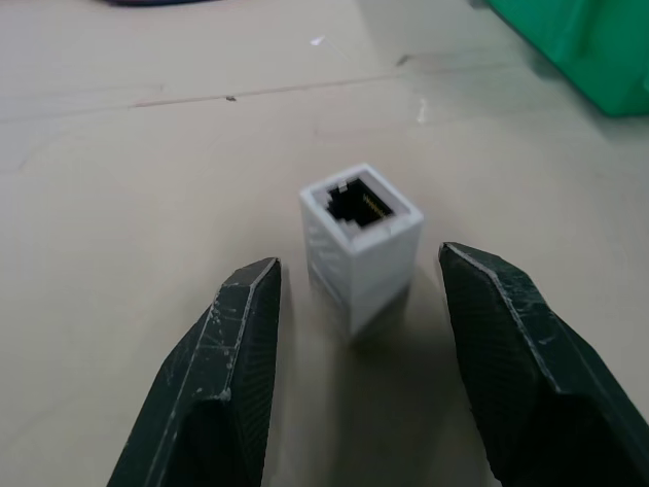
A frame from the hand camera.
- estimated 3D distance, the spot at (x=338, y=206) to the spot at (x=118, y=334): 0.062 m
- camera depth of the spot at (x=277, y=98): 0.182 m
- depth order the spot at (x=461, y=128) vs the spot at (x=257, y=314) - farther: the spot at (x=461, y=128)
